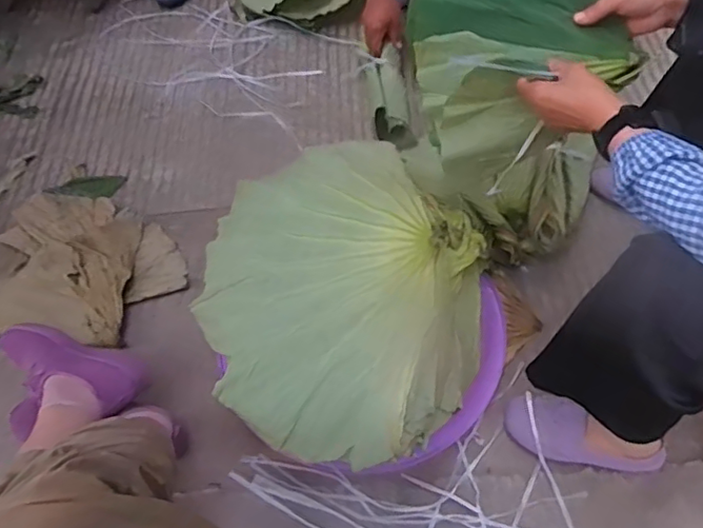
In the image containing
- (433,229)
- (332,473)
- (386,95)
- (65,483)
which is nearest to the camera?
(65,483)

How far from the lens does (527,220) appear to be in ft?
3.624

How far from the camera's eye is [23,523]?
1.675 feet

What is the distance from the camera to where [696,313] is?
586 mm

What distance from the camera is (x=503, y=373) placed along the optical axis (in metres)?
1.002

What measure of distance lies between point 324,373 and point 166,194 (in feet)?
2.296

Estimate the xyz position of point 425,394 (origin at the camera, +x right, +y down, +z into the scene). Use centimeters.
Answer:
(9.7, 17.0, 78.6)

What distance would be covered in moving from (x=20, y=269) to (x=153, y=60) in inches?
24.94

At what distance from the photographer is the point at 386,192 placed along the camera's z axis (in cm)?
89.6

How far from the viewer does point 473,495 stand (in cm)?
90.5

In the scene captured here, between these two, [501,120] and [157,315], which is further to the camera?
[157,315]

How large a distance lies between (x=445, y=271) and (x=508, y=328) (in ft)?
0.978

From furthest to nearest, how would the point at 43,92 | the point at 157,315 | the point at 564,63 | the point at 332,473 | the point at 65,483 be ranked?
the point at 43,92
the point at 157,315
the point at 332,473
the point at 564,63
the point at 65,483

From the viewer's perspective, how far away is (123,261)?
3.863 feet

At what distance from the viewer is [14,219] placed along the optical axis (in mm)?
1327

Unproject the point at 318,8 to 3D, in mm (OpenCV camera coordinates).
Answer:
(-82, -632, 1503)

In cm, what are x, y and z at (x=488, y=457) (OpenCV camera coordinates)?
(21.5, 30.3, 93.8)

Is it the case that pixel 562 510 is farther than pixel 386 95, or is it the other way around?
pixel 386 95

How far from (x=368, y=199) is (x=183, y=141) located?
0.680 m

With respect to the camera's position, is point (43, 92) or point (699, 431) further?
point (43, 92)

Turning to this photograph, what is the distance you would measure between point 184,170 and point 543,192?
2.584ft

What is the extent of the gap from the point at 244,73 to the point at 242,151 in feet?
0.992

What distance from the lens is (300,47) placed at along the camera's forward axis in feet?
4.982
